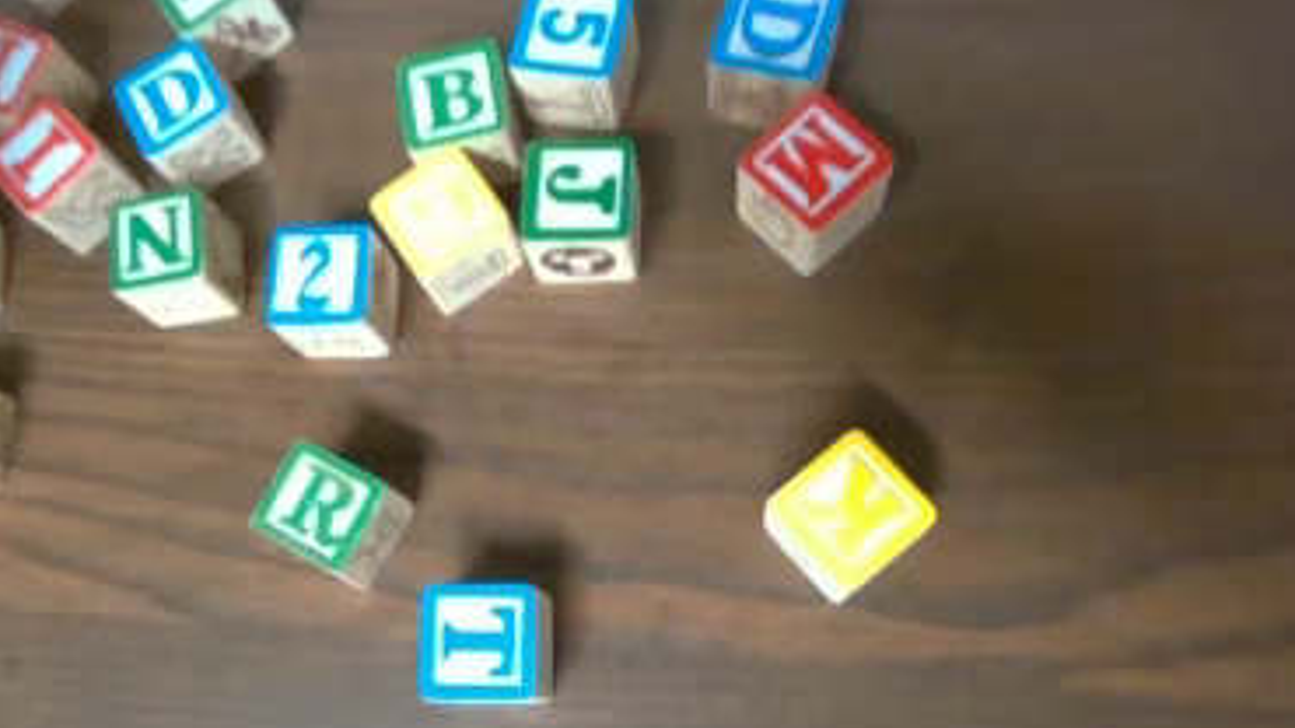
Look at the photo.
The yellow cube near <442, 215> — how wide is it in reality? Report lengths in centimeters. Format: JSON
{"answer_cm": 3.0}
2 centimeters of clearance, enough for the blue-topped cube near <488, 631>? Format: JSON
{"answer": false}
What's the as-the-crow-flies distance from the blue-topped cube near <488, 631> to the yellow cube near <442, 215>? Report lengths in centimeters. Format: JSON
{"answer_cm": 11.7}
